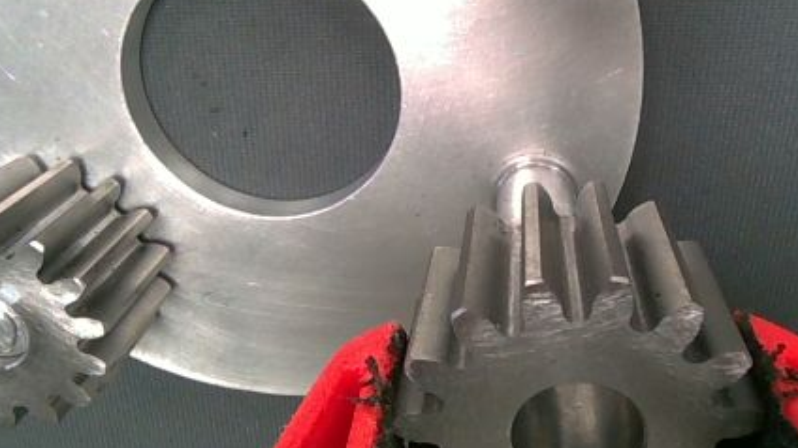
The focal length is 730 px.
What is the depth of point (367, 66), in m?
0.14
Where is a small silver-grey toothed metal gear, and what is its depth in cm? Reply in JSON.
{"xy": [31, 287], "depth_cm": 11.8}
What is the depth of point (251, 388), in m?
0.16
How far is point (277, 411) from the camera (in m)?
0.17
